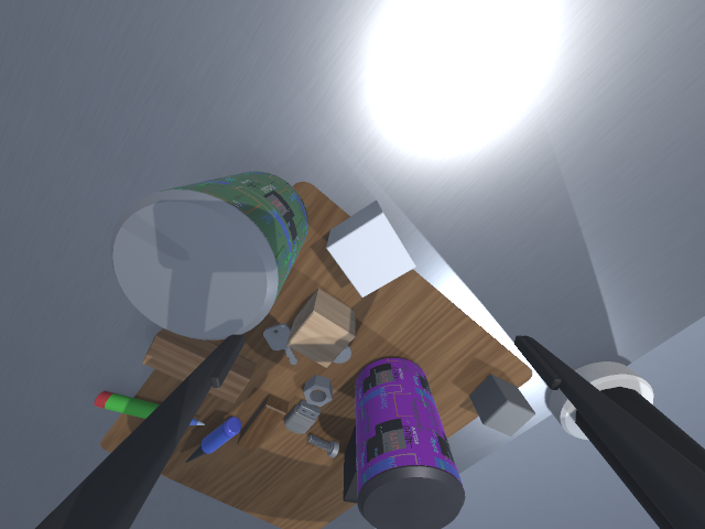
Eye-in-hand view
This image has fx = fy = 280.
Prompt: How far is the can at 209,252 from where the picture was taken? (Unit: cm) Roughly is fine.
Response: 12 cm.

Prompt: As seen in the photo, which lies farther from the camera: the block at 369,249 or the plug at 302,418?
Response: The plug.

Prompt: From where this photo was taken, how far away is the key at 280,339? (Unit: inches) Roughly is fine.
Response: 11 in.

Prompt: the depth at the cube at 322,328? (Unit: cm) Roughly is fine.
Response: 22 cm.

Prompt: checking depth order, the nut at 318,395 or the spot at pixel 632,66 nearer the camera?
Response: The spot at pixel 632,66.

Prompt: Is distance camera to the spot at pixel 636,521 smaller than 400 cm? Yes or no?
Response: Yes.

